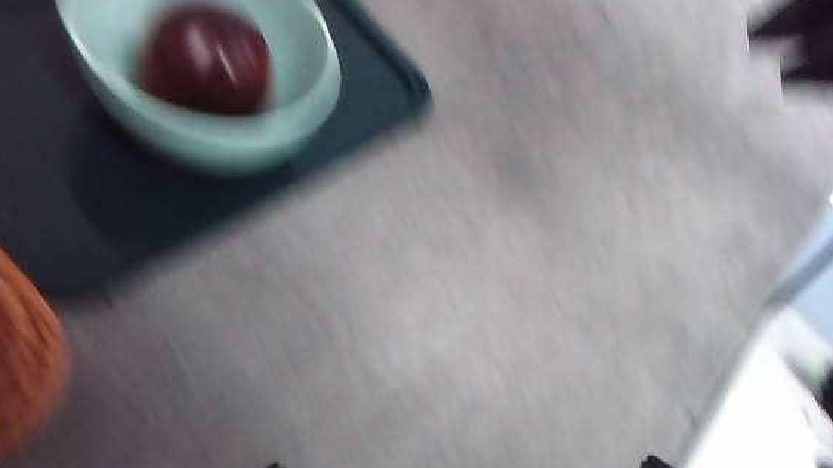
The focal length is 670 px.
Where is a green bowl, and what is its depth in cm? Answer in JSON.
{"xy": [111, 2], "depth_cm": 33.4}
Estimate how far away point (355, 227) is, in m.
0.377
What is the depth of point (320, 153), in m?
0.381
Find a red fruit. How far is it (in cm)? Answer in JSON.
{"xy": [207, 61], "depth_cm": 31.7}
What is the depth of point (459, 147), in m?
0.440
